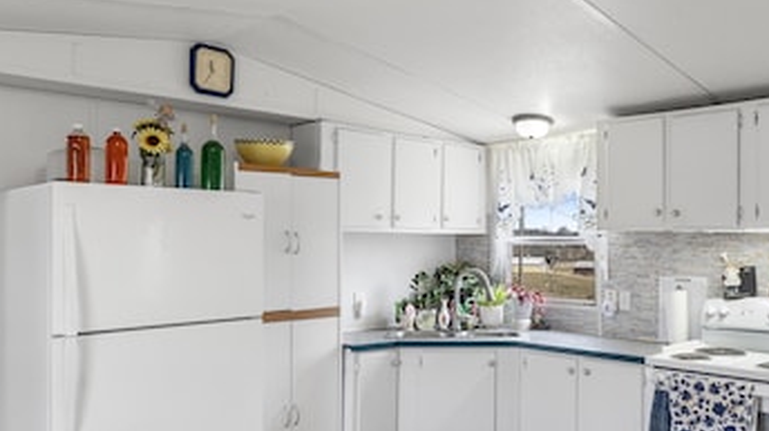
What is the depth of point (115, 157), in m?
2.978
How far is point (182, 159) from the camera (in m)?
3.180
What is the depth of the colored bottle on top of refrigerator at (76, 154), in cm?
289.3
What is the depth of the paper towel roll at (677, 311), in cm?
384.6
